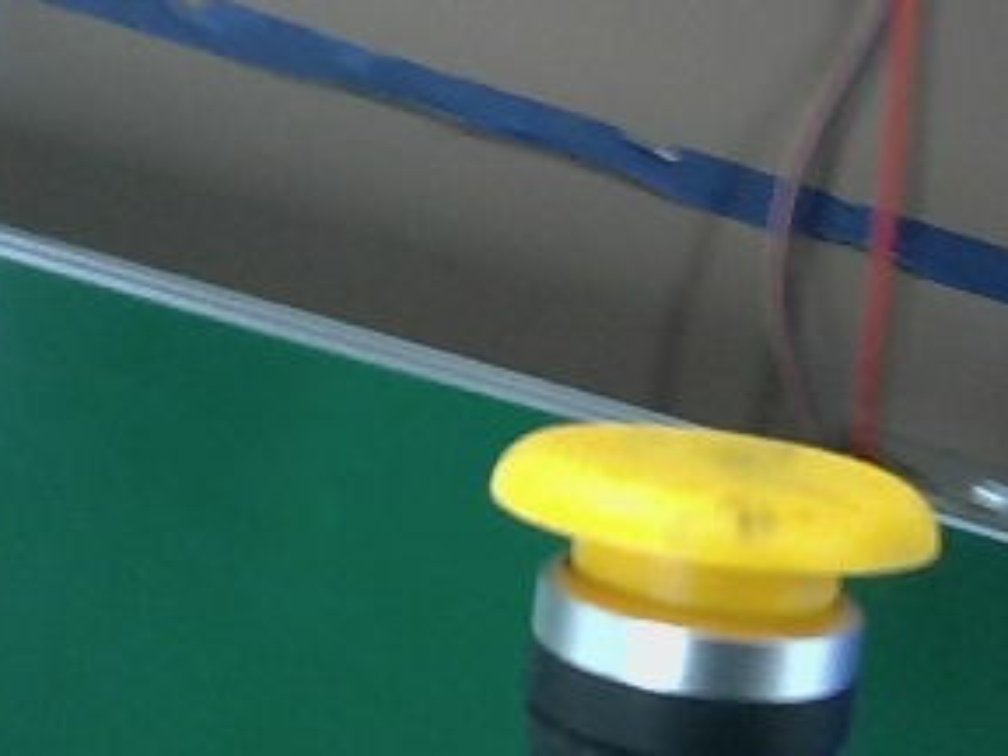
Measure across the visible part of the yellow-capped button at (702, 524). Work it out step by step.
Physical size ≈ 4.1 cm
Endpoints: (499, 502), (934, 551)
Size in the image = √((934 - 499)² + (551 - 502)²) = 438 px
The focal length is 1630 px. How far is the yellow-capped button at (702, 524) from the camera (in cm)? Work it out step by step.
Depth = focal length × physical size / size in the image = 1630 × 4.1 / 438 = 15.3 cm
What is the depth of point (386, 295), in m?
0.30
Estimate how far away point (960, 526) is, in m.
0.24
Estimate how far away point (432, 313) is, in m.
0.30
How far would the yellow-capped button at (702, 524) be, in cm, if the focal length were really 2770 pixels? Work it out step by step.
Depth = focal length × physical size / size in the image = 2770 × 4.1 / 438 = 25.9 cm
